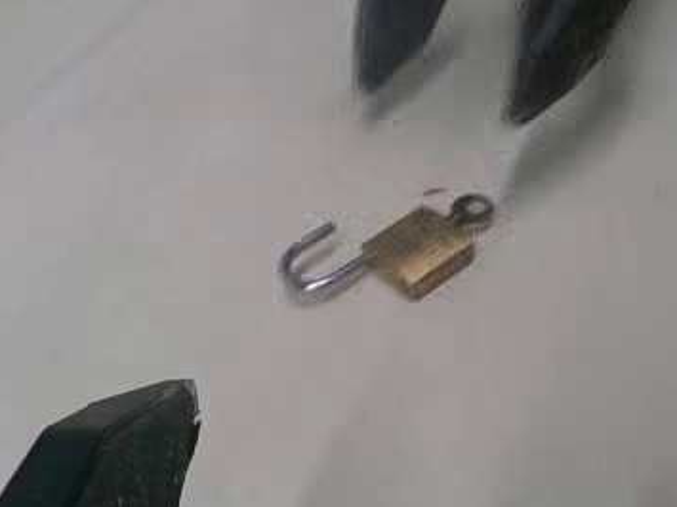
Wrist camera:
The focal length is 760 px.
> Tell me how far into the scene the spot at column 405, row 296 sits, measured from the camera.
Looks like 8.2 inches.
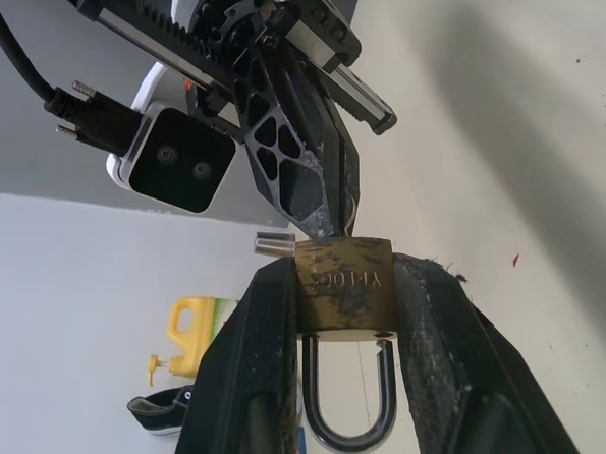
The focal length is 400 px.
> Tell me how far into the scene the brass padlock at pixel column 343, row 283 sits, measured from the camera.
Looks like 3.5 inches.
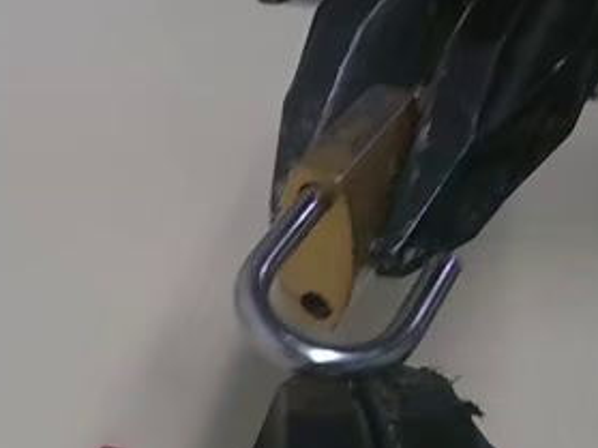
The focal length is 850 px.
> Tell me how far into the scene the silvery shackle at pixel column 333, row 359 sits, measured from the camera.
Looks like 3.5 inches.
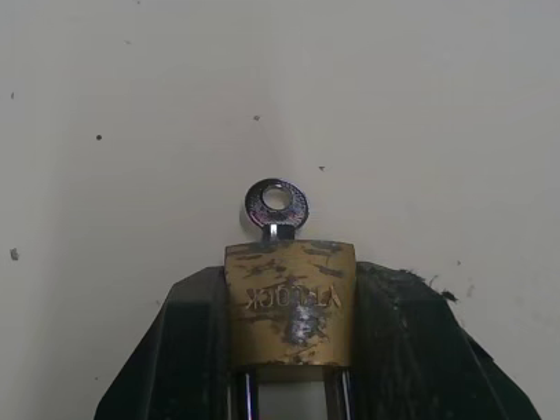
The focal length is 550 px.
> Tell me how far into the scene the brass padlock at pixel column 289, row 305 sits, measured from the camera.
Looks like 3.4 inches.
